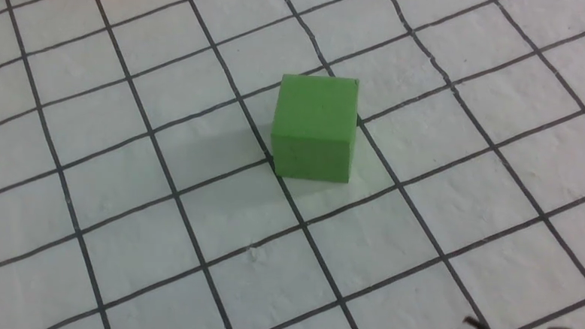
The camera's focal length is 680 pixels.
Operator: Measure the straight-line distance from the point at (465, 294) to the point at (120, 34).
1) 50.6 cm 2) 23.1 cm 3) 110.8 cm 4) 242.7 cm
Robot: 2) 23.1 cm
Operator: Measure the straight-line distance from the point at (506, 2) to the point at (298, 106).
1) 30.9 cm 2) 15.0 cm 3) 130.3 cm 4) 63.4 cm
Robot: 2) 15.0 cm
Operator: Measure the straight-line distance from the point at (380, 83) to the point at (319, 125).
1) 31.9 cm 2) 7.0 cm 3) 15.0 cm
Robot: 2) 7.0 cm
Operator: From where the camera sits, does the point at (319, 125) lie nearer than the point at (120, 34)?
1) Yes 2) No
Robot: 1) Yes
